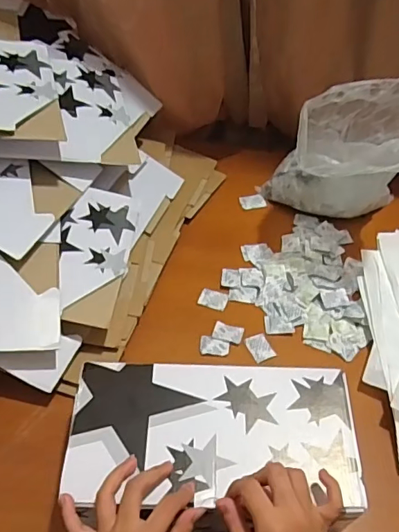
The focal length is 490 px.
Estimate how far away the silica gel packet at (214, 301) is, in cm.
70.6
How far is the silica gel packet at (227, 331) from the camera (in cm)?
67.3
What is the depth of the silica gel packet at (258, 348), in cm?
66.3
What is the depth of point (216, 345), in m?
0.66
